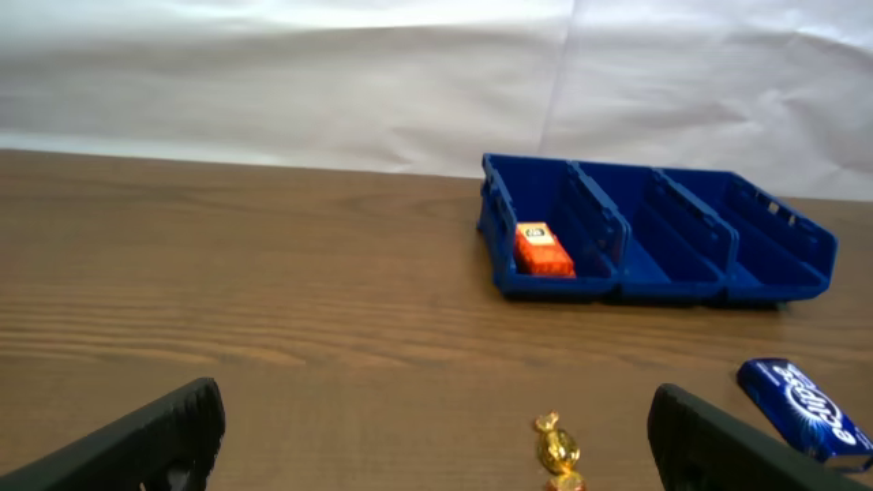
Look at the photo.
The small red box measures 4.4 cm across.
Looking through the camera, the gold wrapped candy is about 26.6 cm away.
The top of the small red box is 5.1 cm above the table.
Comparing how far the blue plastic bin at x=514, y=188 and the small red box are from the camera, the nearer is the small red box.
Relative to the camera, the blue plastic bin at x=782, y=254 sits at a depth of 42.6 cm.
